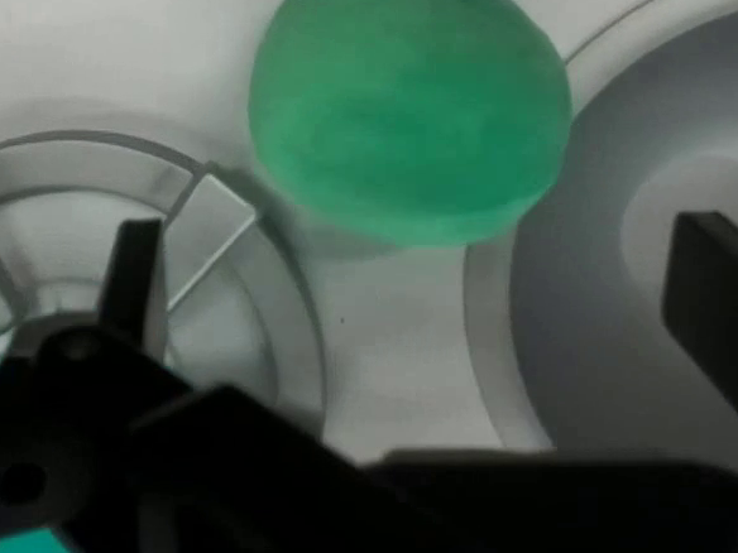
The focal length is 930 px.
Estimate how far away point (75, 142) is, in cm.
24.5
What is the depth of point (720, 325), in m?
0.145
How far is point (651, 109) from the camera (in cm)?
24.8
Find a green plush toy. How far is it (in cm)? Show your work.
Location: (408, 92)
Edges: (255, 59), (565, 144)
Span in pixels = √((565 - 255)² + (144 - 59)²) = 321 px
Physical span ≈ 7.7 cm
Depth = focal length × physical span / span in pixels = 930 × 7.7 / 321 = 22.3 cm
